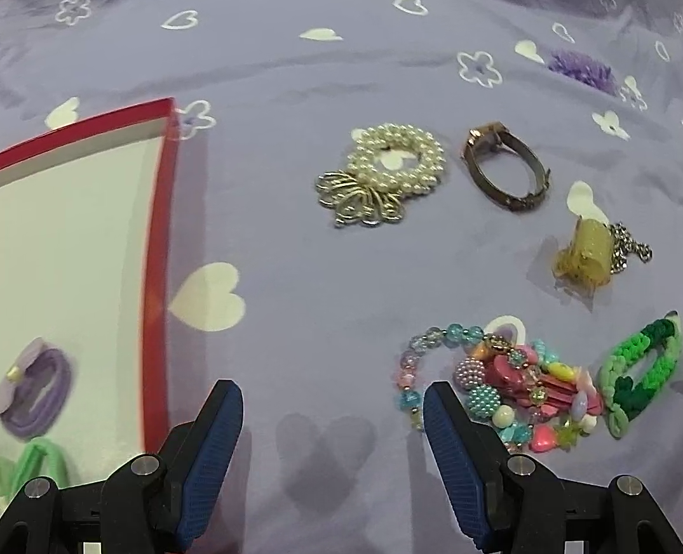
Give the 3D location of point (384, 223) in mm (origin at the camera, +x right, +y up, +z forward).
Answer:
(22, 28, 206)

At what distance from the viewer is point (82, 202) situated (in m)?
0.21

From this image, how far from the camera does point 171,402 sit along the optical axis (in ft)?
0.47

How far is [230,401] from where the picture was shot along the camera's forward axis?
0.11 m

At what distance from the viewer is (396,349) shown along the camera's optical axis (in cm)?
16.6

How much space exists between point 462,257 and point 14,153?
32.3cm

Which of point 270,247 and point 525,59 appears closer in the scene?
point 270,247

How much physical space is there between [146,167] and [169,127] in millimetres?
33

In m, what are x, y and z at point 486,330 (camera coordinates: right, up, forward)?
(0.067, -0.025, 0.173)

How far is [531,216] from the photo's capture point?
220 mm

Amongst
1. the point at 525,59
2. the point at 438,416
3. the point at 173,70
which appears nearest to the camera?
the point at 438,416

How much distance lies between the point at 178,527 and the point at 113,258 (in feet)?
0.55

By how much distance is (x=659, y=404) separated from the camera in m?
0.14

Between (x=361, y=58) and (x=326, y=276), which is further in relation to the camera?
(x=361, y=58)

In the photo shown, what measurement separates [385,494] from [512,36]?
0.47 meters

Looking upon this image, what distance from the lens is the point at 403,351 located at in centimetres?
16.5

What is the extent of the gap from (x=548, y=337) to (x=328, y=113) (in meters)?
0.20

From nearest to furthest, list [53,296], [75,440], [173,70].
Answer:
1. [75,440]
2. [53,296]
3. [173,70]

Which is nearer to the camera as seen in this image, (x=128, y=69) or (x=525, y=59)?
(x=128, y=69)

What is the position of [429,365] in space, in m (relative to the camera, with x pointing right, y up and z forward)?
(0.038, -0.037, 0.161)

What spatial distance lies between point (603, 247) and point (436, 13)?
333mm

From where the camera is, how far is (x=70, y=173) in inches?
8.89

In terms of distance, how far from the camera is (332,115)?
0.25 m
